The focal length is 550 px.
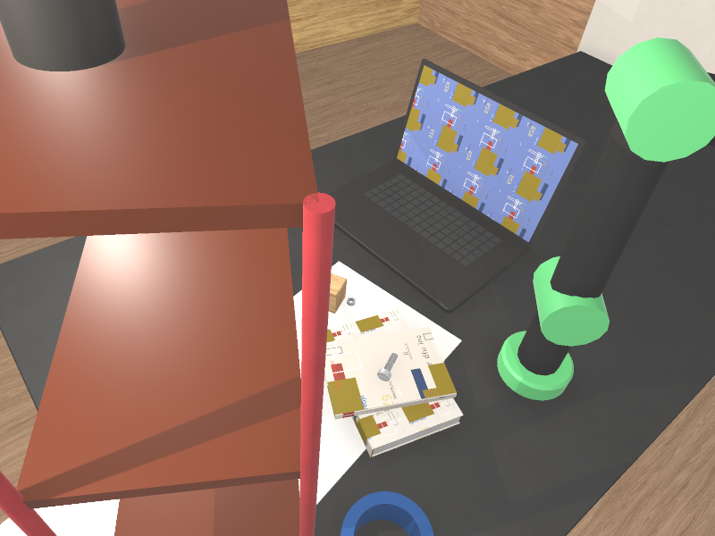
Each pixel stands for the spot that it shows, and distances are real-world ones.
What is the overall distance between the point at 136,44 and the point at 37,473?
312 millimetres

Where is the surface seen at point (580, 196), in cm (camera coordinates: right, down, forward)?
(47.6, -15.4, 117.6)

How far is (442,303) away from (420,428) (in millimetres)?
244

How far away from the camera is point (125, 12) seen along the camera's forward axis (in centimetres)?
35.9

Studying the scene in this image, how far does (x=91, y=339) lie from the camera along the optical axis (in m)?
0.49

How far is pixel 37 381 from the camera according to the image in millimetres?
767

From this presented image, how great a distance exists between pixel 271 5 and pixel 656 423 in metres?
0.76

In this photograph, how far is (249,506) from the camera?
65.4 centimetres

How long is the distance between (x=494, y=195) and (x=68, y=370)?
2.624ft

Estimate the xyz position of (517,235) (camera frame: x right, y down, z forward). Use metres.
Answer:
(0.302, -0.061, 1.036)

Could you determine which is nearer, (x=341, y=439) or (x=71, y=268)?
(x=341, y=439)

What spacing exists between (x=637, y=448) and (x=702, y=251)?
0.51 metres

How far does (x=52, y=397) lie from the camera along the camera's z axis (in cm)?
44.9

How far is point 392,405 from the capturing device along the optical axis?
2.440 ft

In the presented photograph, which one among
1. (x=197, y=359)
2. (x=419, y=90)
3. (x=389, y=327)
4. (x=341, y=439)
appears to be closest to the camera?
(x=197, y=359)

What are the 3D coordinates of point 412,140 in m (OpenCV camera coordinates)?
(0.114, -0.264, 1.141)

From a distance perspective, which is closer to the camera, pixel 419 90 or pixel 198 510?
pixel 198 510

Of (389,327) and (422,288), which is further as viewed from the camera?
(422,288)

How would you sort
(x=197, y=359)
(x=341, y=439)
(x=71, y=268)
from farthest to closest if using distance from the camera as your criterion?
(x=71, y=268), (x=341, y=439), (x=197, y=359)

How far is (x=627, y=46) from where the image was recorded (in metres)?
1.60

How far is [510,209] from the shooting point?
1.03m

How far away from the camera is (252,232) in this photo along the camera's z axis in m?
0.60

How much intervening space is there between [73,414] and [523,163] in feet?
2.67
